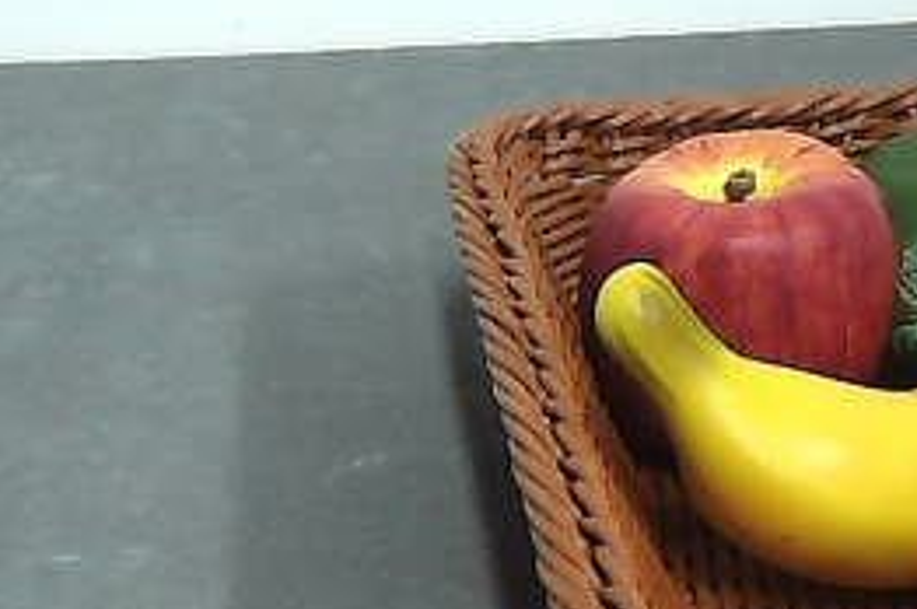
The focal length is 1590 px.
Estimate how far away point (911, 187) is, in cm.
38.2
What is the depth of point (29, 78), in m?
0.683
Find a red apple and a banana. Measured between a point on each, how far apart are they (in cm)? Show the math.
Red apple: pixel (761, 222), depth ≈ 33.4 cm
Banana: pixel (848, 484), depth ≈ 29.5 cm
Gap across the image ≈ 5.6 cm
Depth gap = 33.4 − 29.5 = 3.9 cm
Total distance = √(gap across the image² + depth gap²) = √(5.6² + 3.9²) = 6.8 cm
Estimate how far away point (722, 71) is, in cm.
65.1
